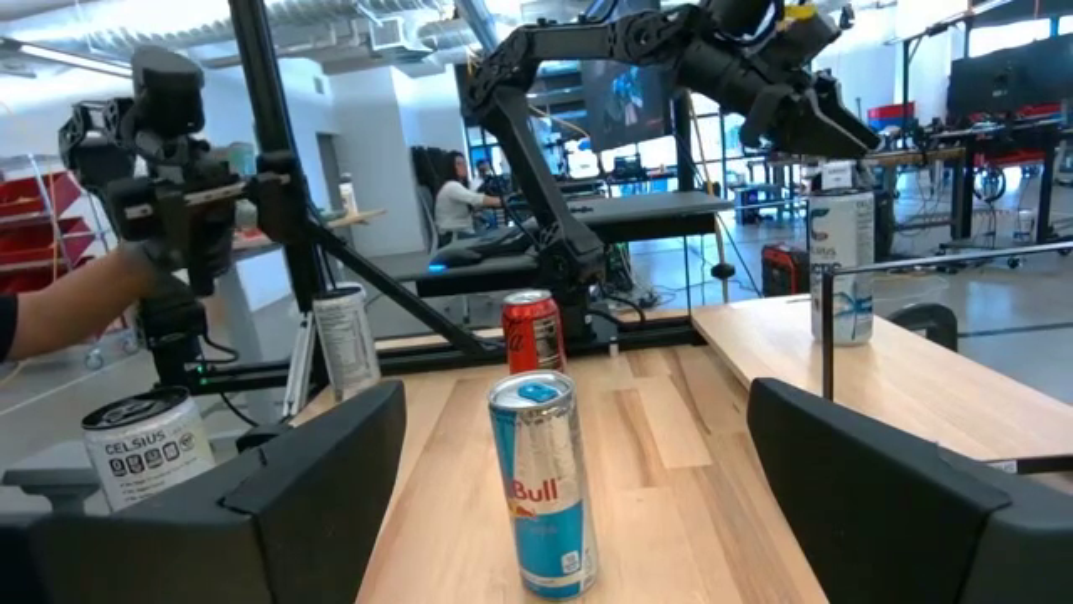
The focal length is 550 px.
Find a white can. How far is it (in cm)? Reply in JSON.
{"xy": [344, 333], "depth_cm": 60.4}
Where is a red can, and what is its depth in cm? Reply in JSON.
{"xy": [530, 311], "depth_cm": 59.4}
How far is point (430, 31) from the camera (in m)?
4.84
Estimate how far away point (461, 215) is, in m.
3.36
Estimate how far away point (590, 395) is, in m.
0.64
